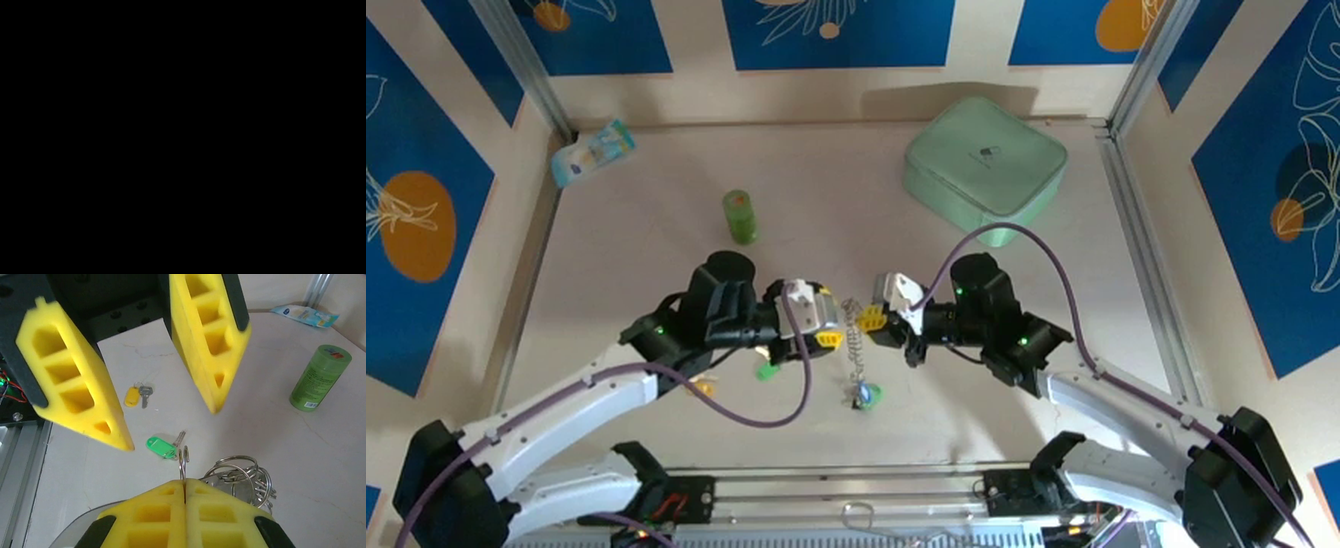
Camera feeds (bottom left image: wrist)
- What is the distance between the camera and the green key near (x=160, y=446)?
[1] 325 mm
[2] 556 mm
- [1] 325 mm
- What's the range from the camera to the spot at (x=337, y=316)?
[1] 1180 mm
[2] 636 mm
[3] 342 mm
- [2] 636 mm
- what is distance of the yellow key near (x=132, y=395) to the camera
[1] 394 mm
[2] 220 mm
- [1] 394 mm
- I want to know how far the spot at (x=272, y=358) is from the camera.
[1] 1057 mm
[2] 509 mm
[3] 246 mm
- [2] 509 mm
